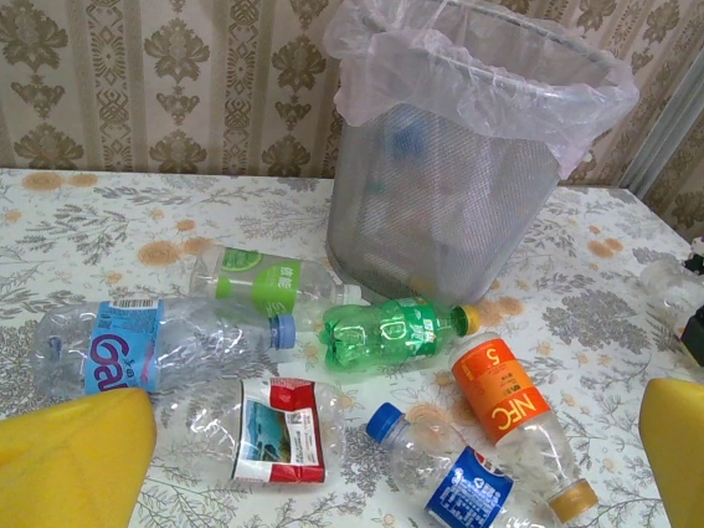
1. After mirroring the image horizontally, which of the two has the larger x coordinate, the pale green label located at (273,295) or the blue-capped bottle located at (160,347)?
the blue-capped bottle
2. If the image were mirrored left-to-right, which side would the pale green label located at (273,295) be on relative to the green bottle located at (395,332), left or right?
right
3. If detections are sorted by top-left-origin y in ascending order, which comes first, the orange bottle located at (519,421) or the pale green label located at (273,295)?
the pale green label
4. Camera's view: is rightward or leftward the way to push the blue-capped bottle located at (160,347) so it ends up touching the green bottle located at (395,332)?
rightward
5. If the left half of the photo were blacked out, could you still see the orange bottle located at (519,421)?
yes
